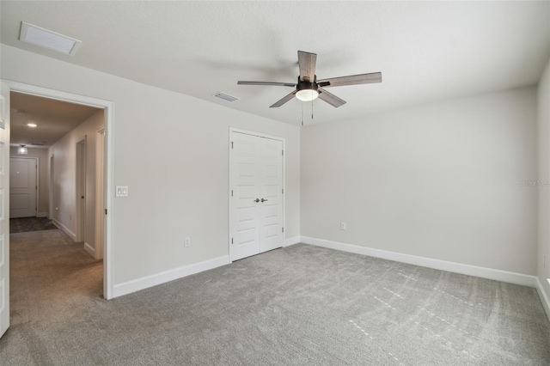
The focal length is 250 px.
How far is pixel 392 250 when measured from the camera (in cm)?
418

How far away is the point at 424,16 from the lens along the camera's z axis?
1848 mm

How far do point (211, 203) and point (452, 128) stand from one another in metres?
3.66

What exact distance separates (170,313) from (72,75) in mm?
2591

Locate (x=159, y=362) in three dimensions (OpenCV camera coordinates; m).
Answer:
(-0.83, 1.28, 1.80)

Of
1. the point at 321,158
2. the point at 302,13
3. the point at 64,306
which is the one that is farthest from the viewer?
the point at 321,158

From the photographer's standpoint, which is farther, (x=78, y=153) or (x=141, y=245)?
(x=78, y=153)

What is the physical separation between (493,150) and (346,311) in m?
2.86

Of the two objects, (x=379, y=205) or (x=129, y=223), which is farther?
(x=379, y=205)

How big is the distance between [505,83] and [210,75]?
3.49m

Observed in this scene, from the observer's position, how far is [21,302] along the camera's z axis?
8.73ft

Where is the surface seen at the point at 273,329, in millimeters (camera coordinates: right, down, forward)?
(-11, 1281, 2205)

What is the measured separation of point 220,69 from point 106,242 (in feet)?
7.44

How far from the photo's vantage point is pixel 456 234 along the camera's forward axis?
3.58 m

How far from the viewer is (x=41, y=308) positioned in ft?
8.41

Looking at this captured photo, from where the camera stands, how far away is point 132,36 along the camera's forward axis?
2.08m

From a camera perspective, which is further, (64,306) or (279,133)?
(279,133)

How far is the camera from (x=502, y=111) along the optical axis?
325cm

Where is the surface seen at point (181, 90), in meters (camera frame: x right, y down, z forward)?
(-1.22, -1.21, 3.30)

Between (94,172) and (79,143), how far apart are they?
1.49m

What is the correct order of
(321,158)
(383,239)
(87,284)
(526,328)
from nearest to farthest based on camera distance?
(526,328) → (87,284) → (383,239) → (321,158)

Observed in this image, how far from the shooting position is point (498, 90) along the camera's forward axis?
3248 millimetres

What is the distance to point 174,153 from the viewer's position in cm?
338
